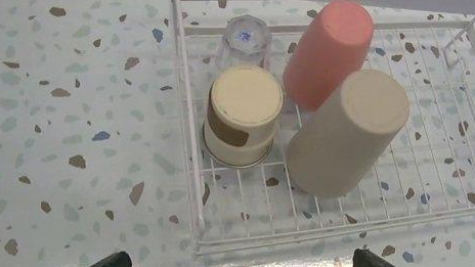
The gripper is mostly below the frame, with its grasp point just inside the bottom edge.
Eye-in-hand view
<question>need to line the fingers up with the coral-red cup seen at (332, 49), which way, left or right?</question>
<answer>Right</answer>
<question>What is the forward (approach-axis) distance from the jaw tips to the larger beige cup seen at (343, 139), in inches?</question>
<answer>Approximately 7 inches</answer>
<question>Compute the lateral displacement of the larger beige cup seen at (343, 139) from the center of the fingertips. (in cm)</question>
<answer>7 centimeters right</answer>
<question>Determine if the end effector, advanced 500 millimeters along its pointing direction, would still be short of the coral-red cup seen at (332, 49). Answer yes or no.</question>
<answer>No</answer>
